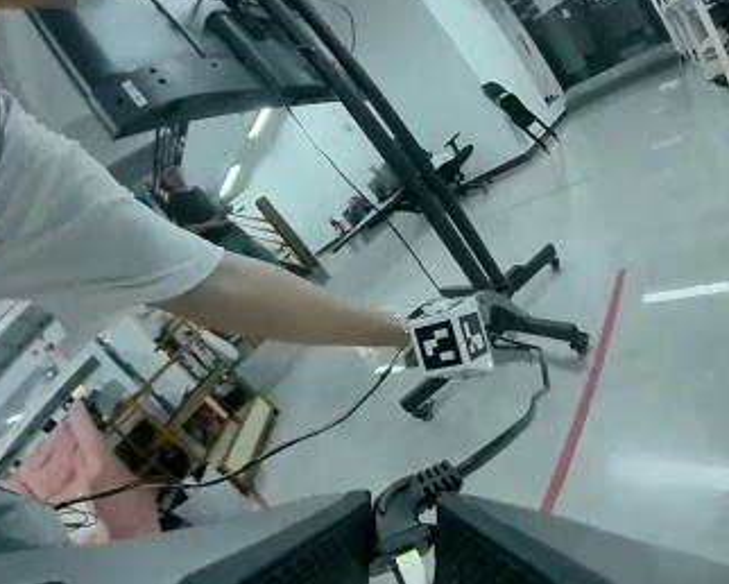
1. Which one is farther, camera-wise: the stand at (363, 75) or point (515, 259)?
Between point (515, 259) and the stand at (363, 75), the one that lies farther from the camera is point (515, 259).
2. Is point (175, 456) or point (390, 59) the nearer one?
Between point (390, 59) and point (175, 456), the nearer to the camera turns out to be point (175, 456).
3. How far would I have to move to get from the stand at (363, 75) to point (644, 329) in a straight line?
Point (644, 329) lies at a distance from the stand at (363, 75) of about 1.10 metres.
